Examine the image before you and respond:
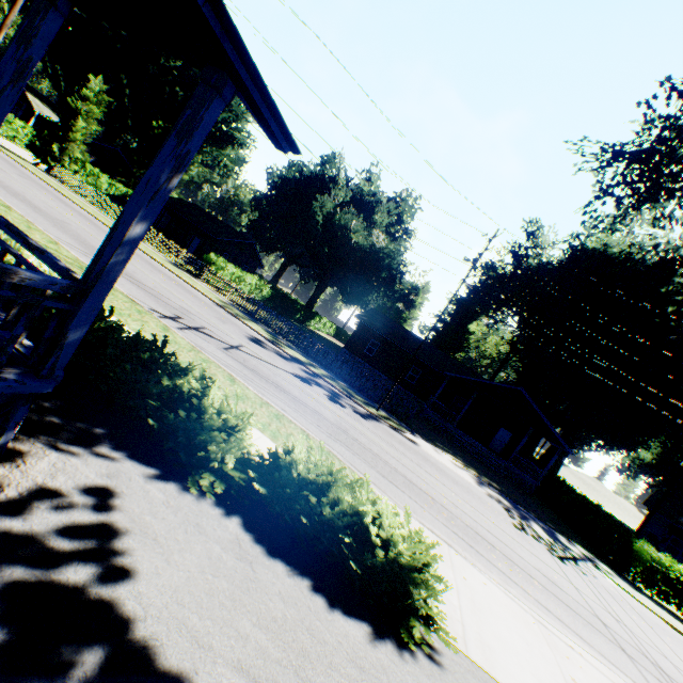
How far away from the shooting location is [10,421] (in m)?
3.36

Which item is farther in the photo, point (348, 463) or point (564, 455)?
point (564, 455)

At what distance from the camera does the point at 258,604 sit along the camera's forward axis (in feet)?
12.5

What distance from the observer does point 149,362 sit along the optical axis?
5.71 meters

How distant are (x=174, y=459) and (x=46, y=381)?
2360mm

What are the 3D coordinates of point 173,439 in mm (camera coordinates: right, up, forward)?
(-2530, -1470, 5141)

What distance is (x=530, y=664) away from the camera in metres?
5.82

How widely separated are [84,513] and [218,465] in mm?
1881

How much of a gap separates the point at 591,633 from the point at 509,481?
19214 mm

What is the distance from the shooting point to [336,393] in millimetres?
17531

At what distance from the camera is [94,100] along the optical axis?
93.8 ft

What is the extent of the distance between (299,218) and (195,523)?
41.7m

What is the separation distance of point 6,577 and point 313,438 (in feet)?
22.6

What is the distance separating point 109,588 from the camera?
3068 mm

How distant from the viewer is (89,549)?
327cm

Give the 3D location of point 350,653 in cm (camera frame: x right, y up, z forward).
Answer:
(10, -361, 395)

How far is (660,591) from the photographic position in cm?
1783

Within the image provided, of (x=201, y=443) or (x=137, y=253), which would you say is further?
(x=137, y=253)

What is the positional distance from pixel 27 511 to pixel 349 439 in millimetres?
9044

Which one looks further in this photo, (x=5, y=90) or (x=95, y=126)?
(x=95, y=126)

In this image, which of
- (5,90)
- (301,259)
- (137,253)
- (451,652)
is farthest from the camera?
(301,259)

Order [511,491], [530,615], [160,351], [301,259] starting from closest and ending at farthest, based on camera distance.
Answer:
[160,351]
[530,615]
[511,491]
[301,259]

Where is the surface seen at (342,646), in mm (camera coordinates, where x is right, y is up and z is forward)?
(6, -3543, 3971)
